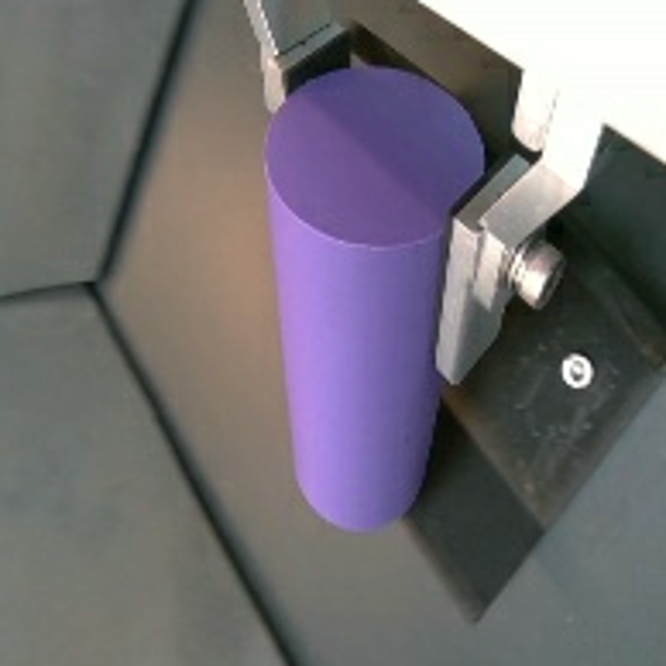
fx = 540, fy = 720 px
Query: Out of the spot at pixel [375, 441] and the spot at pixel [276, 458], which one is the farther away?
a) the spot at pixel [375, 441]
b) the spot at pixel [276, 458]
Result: b
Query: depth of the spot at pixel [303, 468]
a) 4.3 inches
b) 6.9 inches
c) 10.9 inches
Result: b
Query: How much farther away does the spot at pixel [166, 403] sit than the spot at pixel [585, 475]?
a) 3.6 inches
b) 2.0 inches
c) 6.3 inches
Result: c
